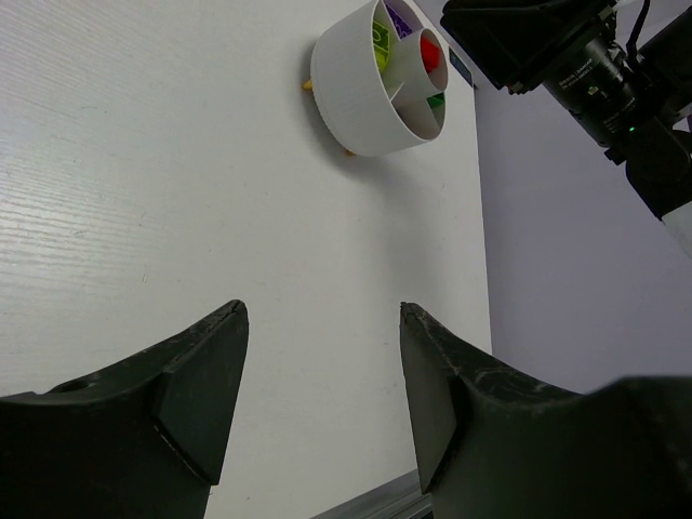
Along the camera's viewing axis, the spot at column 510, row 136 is 34 in out.
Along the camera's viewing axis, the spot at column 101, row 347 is 10 in out.
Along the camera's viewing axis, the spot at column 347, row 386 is 17 in out.
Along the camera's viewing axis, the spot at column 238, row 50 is 15 in out.
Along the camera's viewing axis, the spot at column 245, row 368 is 14 in out.
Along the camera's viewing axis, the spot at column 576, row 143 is 31 in out.
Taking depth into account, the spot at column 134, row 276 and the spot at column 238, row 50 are 9 in apart.
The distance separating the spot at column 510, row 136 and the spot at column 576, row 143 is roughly 5 in.
